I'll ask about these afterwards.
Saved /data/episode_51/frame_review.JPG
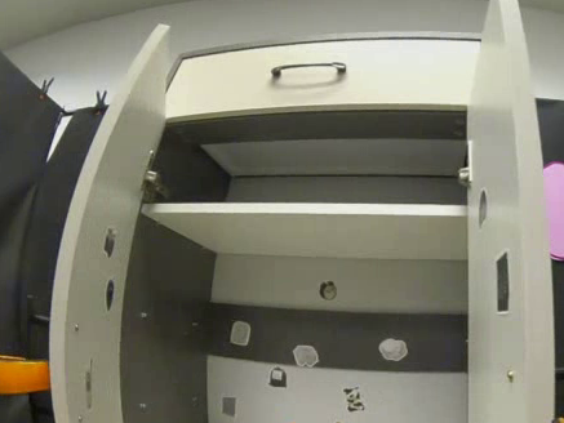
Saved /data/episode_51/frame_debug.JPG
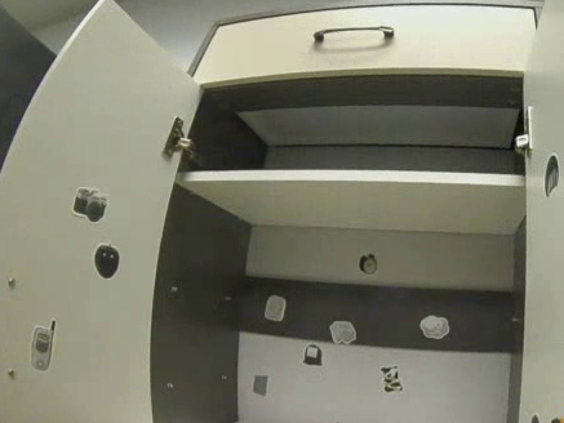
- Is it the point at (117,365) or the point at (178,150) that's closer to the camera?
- the point at (117,365)
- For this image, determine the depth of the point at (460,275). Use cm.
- about 68.6 cm
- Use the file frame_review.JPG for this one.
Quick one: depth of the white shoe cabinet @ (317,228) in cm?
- about 61.7 cm
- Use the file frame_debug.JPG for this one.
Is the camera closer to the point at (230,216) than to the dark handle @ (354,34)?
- no
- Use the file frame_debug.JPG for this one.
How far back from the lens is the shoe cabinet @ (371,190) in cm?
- about 53.0 cm
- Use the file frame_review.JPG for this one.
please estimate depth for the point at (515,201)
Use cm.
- about 20.9 cm
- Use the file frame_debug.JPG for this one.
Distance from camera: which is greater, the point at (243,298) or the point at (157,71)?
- the point at (243,298)
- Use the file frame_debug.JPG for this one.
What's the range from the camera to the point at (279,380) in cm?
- about 75.4 cm
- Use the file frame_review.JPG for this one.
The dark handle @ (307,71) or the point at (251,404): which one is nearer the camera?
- the dark handle @ (307,71)
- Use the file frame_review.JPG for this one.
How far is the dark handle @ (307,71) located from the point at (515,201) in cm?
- about 52.1 cm
